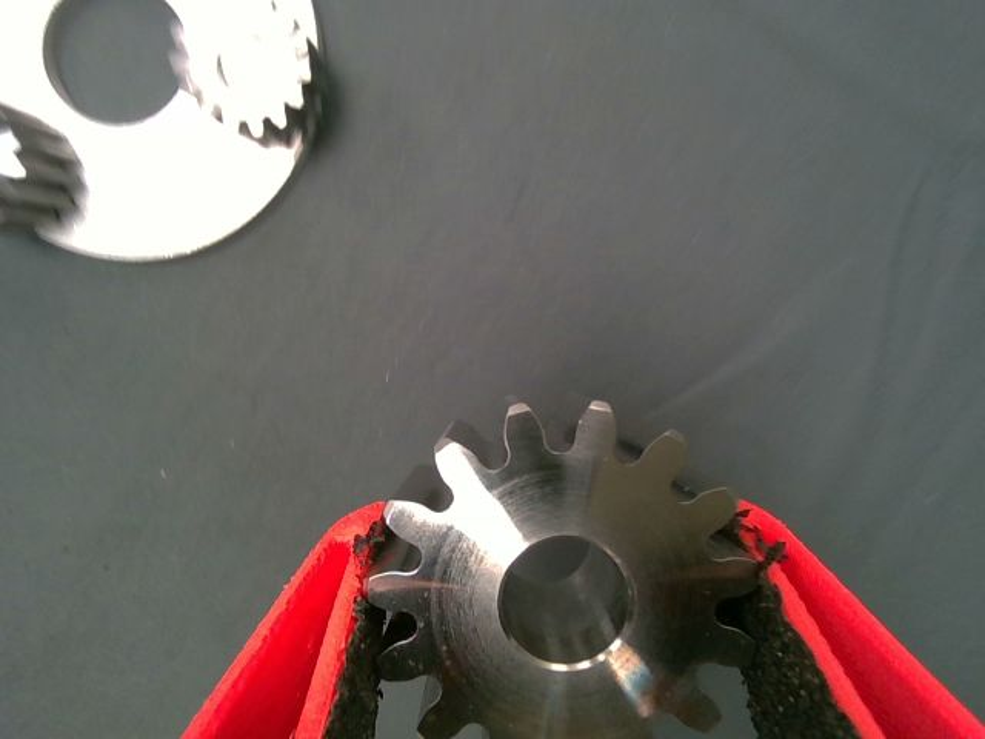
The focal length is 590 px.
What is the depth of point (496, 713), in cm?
7.4
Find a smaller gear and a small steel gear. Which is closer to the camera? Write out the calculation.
Smaller gear: at (39, 162), depth ~ 19.8 cm
Small steel gear: at (562, 593), depth ~ 8.1 cm
Depths: 8.1 < 19.8
Answer: small steel gear
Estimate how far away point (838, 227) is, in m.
0.24
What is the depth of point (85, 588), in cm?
23.8
